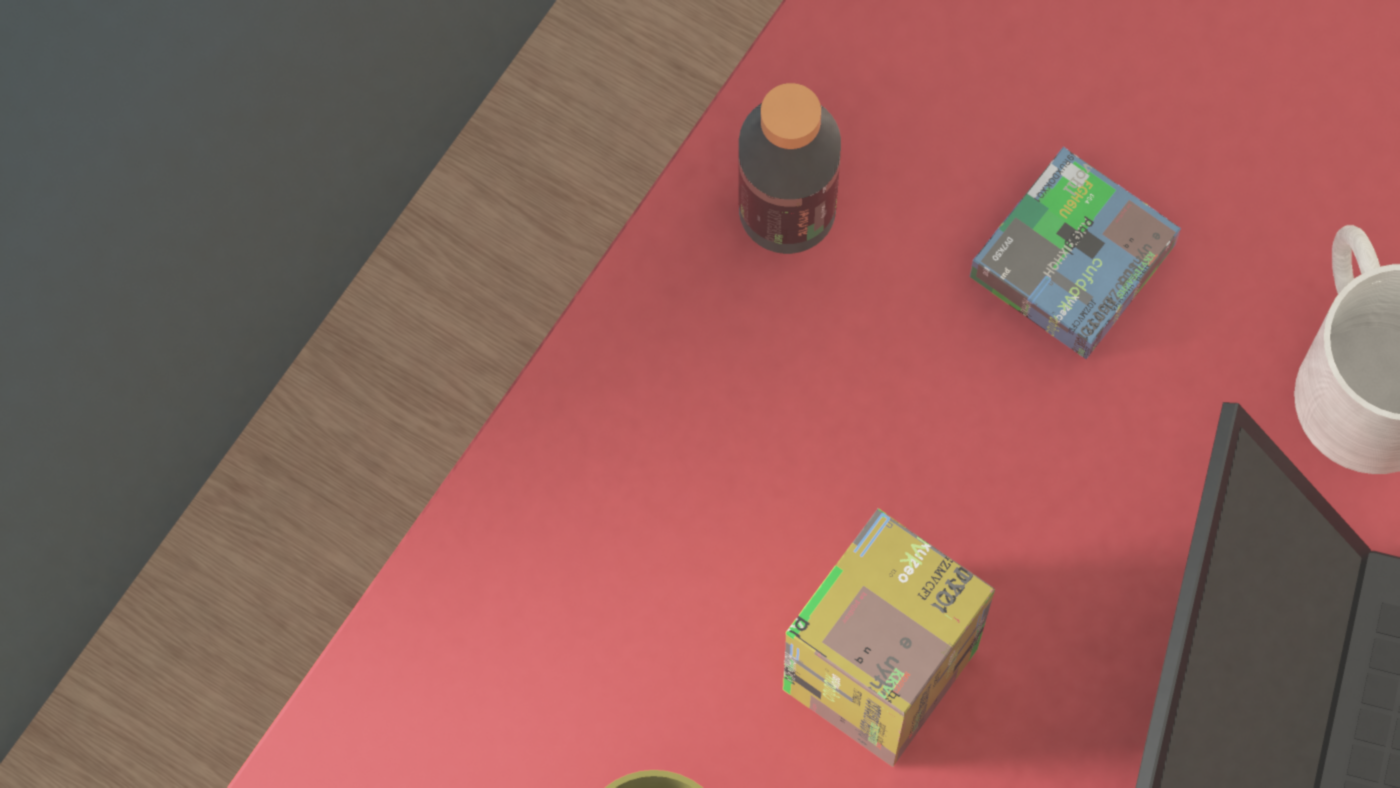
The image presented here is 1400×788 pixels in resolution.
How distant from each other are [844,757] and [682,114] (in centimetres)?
104.0

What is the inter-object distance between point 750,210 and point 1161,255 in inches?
8.57

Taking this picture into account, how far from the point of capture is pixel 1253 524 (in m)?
1.549

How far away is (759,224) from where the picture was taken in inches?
67.61

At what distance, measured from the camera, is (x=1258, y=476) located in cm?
155.1

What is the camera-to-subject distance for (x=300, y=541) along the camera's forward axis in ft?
8.225

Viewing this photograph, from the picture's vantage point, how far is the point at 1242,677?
5.081 ft

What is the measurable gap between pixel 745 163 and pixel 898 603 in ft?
0.823

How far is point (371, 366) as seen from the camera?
8.367 feet

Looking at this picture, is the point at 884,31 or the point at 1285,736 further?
the point at 884,31

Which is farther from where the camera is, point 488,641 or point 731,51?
point 731,51

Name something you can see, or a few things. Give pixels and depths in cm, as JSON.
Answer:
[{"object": "mug", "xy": [1359, 362], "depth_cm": 171.9}]

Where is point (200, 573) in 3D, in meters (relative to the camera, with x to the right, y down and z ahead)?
(-0.382, 0.137, 2.500)

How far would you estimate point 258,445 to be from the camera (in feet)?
8.305

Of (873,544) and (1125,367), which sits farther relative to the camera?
(1125,367)

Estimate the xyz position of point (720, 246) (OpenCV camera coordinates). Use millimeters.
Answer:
(11, -79, 1747)

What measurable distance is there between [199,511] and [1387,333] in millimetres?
1096

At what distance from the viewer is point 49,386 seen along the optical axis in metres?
2.122
